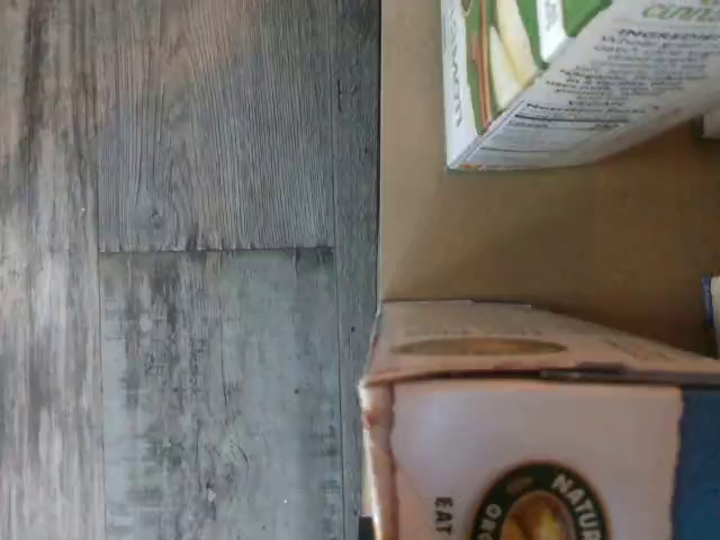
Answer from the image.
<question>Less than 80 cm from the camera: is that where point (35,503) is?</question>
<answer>yes</answer>
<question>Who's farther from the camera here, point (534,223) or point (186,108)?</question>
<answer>point (186,108)</answer>
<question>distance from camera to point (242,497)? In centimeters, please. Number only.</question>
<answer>38.2</answer>
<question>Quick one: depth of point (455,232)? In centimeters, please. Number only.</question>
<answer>29.9</answer>
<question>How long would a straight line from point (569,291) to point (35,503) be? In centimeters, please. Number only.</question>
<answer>31.3</answer>
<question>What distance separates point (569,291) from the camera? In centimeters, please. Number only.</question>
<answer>29.9</answer>
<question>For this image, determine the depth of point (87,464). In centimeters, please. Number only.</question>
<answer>38.3</answer>
